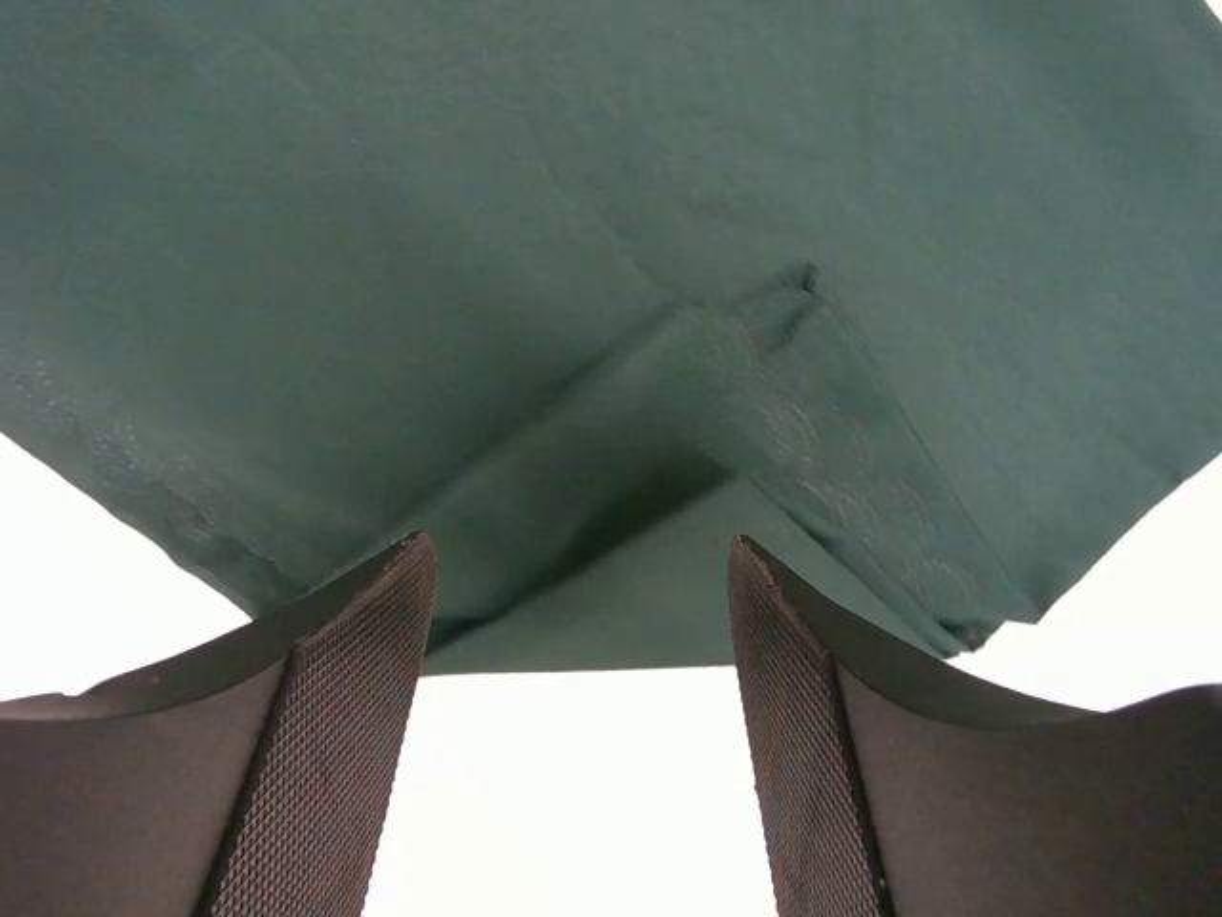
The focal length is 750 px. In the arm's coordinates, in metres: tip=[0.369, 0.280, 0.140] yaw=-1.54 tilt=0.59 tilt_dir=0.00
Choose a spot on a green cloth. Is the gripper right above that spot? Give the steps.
Green cloth: at (545, 285)
Going straight down, the gripper lands at: (587, 414)
Gap right in the image ~ -0.015 m
Gap up in the image ~ 0.044 m
Image right, in the arm's axes = (cos(yaw), sin(yaw)) = (cos(-1.54), sin(-1.54)) = (0.031, -1.000)
Image up, in the arm's axes = (-sin(yaw), cos(yaw)) = (1.000, 0.031)
Move = gap right * image right + gap up * image up = -0.015 * (0.031, -1.000) + 0.044 * (1.000, 0.031) = (0.044, 0.016) m
New position = tip + move = (0.369, 0.280) + (0.044, 0.016) = (0.413, 0.296) m
Distance to move = sqrt(0.044**2 + 0.016**2) = 0.047 m
Lined up (within 0.02 m)? 0.047 >= 0.02, so no
